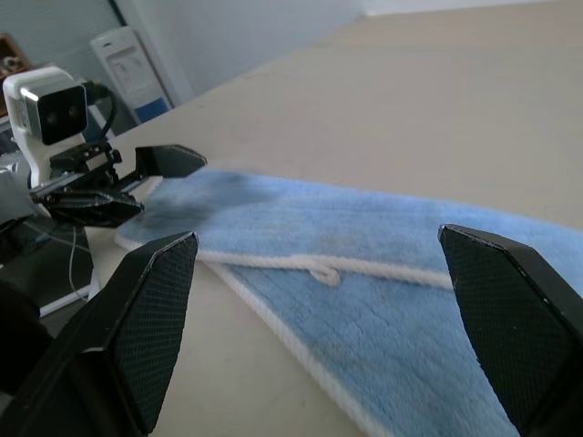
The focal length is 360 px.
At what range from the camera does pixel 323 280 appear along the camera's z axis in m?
0.243

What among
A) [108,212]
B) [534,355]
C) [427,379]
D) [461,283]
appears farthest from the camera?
[108,212]

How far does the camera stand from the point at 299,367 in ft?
0.665

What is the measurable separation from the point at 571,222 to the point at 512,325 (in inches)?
7.83

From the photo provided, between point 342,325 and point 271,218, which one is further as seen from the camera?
point 271,218

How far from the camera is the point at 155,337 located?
0.070m

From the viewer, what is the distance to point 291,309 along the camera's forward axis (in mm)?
234

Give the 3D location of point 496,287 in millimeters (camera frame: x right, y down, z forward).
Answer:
(44, 15, 76)

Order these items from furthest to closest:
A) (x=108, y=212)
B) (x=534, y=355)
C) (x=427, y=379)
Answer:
(x=108, y=212) → (x=427, y=379) → (x=534, y=355)

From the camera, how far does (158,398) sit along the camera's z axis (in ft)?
0.230

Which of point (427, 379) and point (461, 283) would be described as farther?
point (427, 379)

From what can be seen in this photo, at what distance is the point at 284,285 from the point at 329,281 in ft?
0.106

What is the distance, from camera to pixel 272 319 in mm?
236

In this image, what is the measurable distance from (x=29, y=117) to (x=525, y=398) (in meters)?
0.324

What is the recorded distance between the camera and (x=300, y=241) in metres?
0.277

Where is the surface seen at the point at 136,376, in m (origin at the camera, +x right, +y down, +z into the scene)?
(-0.026, 0.028, 0.062)

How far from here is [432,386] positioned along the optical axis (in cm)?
16.8

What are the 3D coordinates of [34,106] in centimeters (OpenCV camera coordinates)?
(-18.2, -8.1, 25.5)

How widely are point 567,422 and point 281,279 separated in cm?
20.3

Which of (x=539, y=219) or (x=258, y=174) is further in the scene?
(x=258, y=174)

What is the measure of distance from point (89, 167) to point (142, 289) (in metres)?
0.271

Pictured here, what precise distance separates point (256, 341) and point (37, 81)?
0.809 feet

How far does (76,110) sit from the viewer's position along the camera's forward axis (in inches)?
11.20
